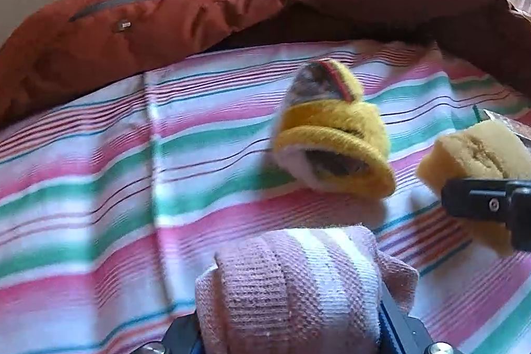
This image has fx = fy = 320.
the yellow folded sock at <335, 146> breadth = 6cm
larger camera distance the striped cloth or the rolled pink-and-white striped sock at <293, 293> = the striped cloth
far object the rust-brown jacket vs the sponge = the rust-brown jacket
